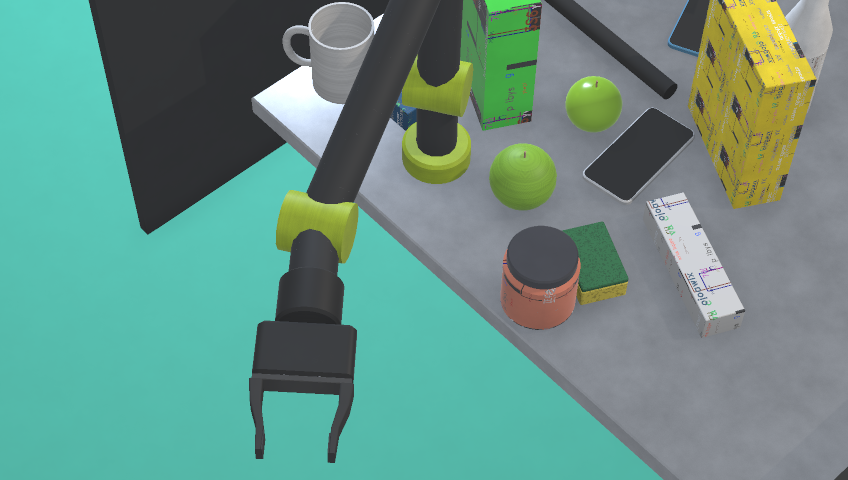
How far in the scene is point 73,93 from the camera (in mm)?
2875

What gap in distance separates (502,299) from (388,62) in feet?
1.09

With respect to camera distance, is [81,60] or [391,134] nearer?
[391,134]

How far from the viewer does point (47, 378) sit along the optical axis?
8.262 ft

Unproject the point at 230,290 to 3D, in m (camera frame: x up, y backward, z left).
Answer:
(-0.083, -2.621, 0.319)

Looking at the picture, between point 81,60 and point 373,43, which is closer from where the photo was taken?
point 373,43

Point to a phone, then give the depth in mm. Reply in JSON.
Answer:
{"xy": [638, 156], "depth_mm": 1964}

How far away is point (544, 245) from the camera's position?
177.4cm

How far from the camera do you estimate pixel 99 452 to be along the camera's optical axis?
244.0 centimetres

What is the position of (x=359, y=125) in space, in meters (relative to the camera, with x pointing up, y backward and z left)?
(0.118, -1.636, 0.066)

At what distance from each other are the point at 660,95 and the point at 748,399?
0.45m

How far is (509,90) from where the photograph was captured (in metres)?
1.95

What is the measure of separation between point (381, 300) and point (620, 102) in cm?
76.5

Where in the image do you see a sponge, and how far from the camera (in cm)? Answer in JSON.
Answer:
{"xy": [597, 264], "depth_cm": 183.6}

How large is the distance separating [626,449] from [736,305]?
2.287 feet

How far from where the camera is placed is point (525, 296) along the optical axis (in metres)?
1.77

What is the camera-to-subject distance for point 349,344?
1.55m

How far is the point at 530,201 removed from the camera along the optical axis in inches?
74.05

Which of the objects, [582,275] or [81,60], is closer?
[582,275]
